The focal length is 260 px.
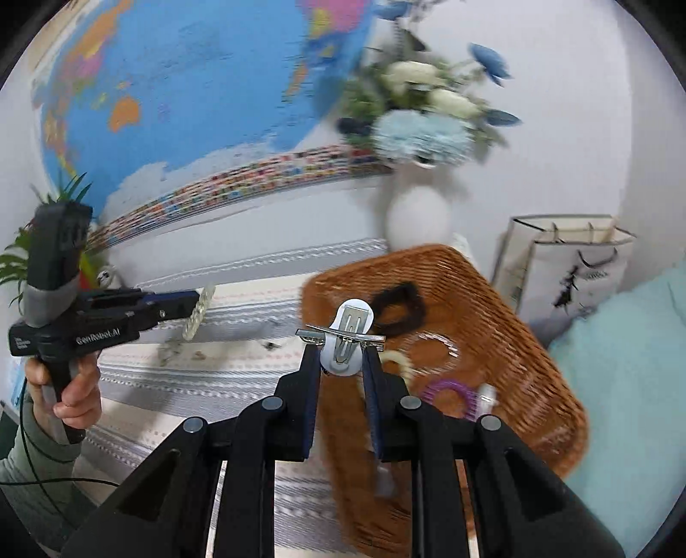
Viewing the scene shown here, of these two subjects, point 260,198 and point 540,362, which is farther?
point 260,198

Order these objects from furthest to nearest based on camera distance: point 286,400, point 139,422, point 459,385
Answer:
point 139,422 > point 459,385 > point 286,400

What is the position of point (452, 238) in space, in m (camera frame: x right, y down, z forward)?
(0.151, -0.064, 0.336)

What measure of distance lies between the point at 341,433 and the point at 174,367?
283mm

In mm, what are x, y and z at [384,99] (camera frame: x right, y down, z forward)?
(54, -234, 269)

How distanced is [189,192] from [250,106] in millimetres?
190

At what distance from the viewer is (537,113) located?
0.278 metres

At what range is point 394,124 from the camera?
9.34 inches

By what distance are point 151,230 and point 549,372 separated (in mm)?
669

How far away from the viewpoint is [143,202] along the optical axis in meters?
0.403

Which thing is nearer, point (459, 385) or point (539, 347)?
point (539, 347)

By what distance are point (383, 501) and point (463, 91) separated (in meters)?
0.495

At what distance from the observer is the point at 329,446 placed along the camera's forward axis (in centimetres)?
15.8

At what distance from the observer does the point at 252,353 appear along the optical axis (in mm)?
320

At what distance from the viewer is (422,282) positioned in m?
0.325

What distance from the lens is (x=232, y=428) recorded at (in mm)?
69

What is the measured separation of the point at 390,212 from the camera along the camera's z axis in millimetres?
341

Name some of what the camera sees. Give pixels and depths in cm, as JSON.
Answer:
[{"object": "white vase", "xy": [418, 217], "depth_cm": 31.0}, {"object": "silver hair clip", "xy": [349, 336], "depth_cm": 12.7}]
